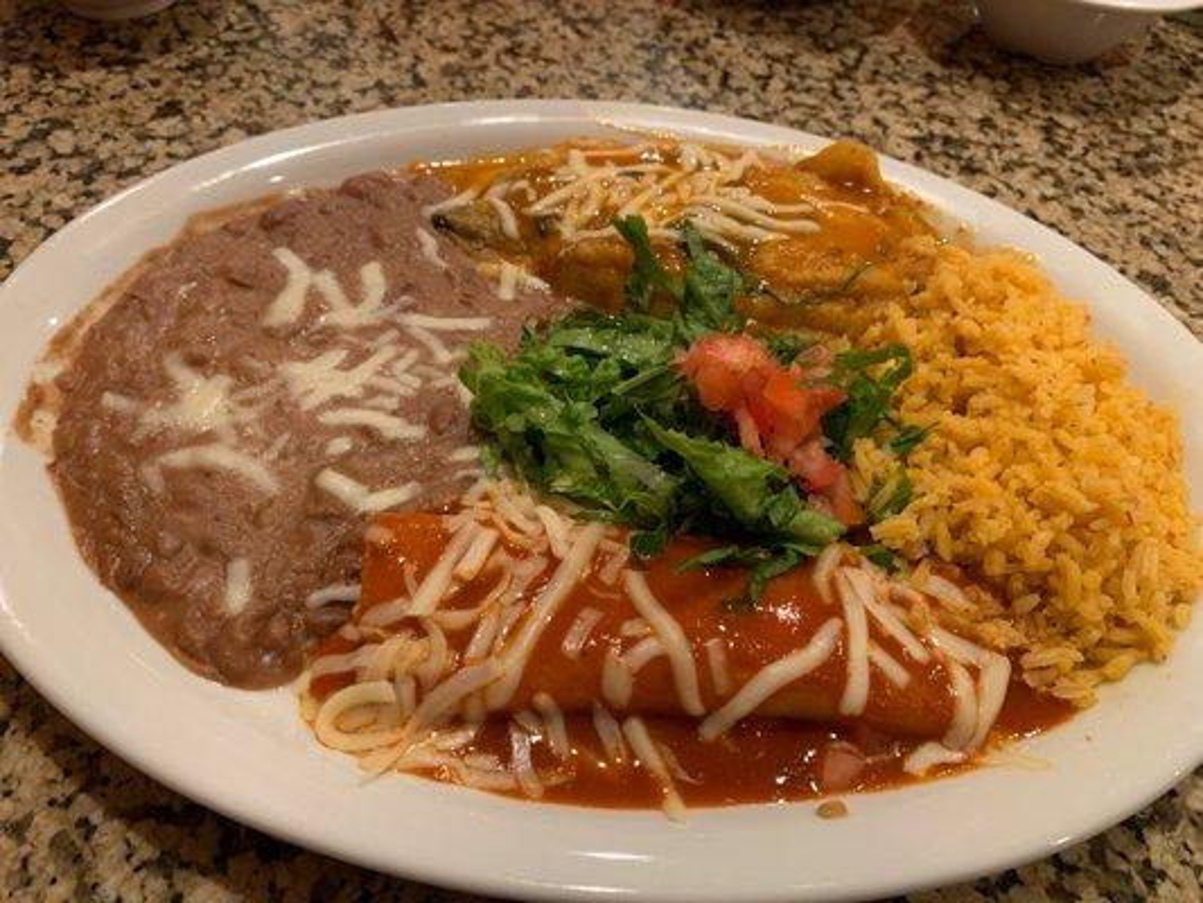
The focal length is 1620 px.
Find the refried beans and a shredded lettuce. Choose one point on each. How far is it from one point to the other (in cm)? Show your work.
Refried beans: at (276, 414), depth ≈ 37.4 cm
Shredded lettuce: at (655, 425), depth ≈ 37.7 cm
Offset in the image plane ≈ 8.8 cm
Depth offset = 37.7 − 37.4 = 0.3 cm
Total distance = √(offset in the image plane² + depth offset²) = √(8.8² + 0.3²) = 8.8 cm
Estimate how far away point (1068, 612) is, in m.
0.36
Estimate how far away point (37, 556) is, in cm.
34.4
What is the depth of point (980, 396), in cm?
39.3
